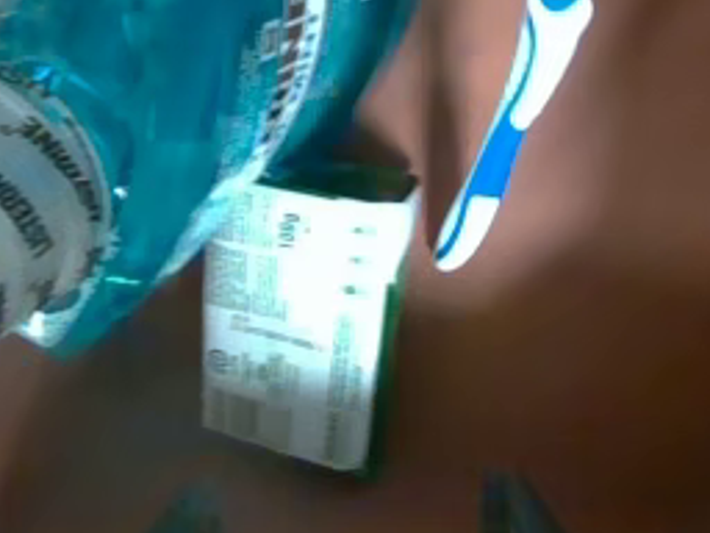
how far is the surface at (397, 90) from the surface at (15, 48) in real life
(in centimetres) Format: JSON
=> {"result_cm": 14.3}
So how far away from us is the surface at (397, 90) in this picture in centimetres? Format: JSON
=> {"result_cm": 24.4}
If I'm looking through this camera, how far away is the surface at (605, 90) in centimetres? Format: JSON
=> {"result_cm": 22.9}
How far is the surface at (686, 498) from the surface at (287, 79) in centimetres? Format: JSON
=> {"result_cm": 18.0}
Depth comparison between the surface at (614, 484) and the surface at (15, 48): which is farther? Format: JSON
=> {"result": "surface at (614, 484)"}
